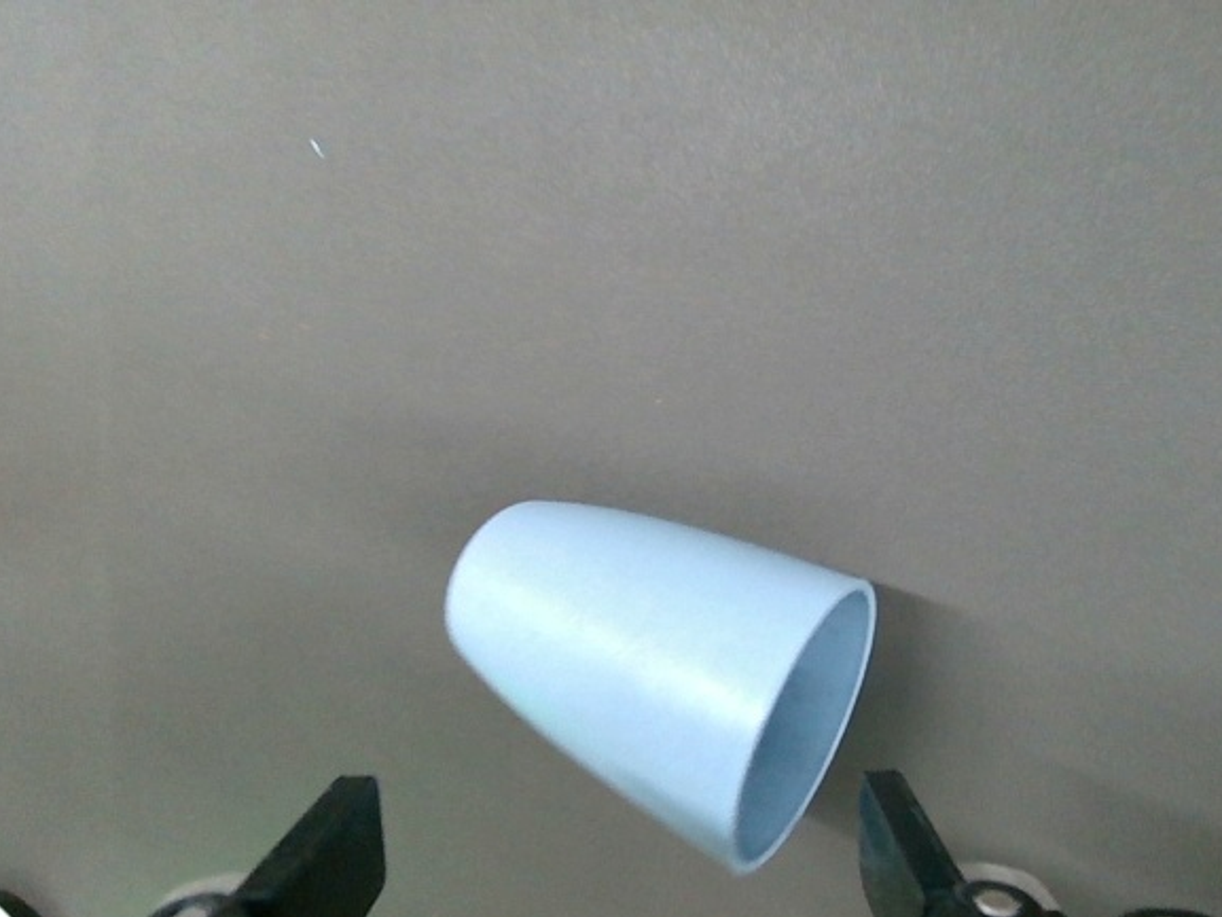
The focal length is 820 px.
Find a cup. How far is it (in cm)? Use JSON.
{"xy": [691, 661], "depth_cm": 18.3}
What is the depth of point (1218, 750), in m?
0.201
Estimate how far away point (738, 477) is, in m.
0.247
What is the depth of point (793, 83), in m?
0.222
